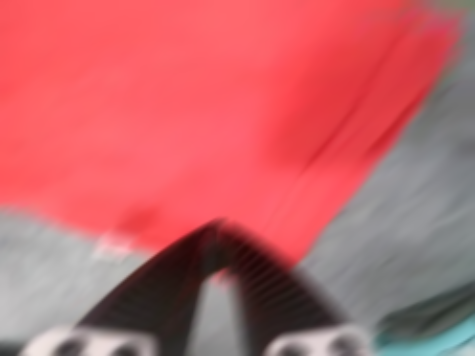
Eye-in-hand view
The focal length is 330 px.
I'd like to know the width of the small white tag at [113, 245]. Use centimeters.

1.8 centimetres

